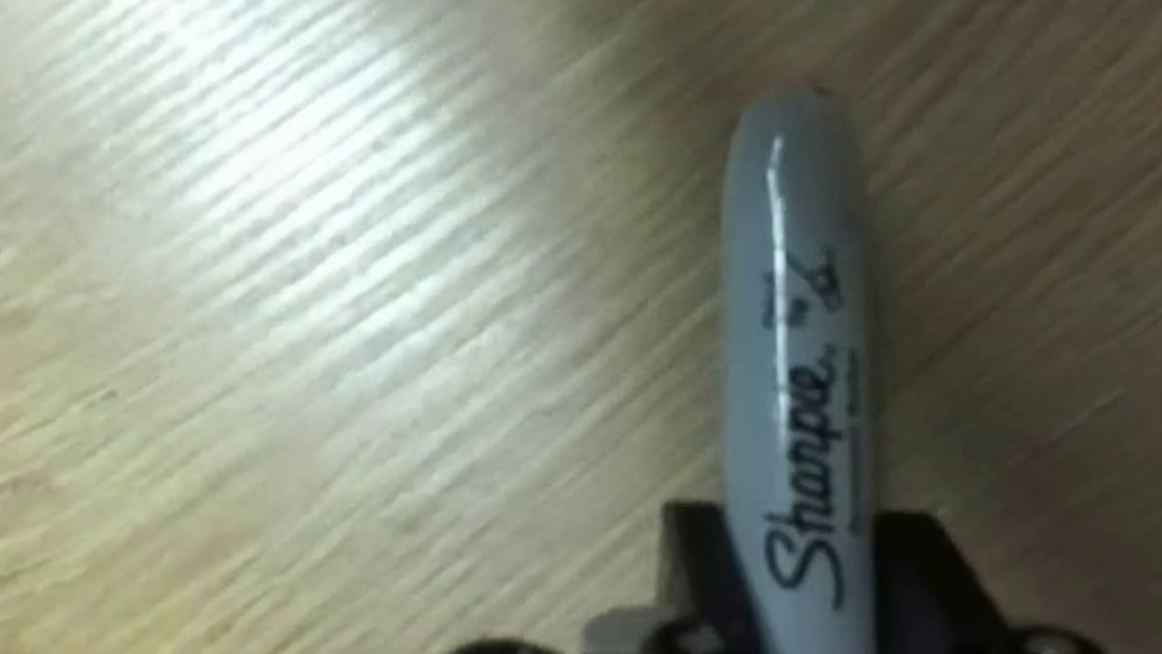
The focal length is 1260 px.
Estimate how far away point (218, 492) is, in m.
0.20
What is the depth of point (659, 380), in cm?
19.6
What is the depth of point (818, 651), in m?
0.15
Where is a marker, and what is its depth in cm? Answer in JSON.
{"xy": [799, 352], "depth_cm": 16.0}
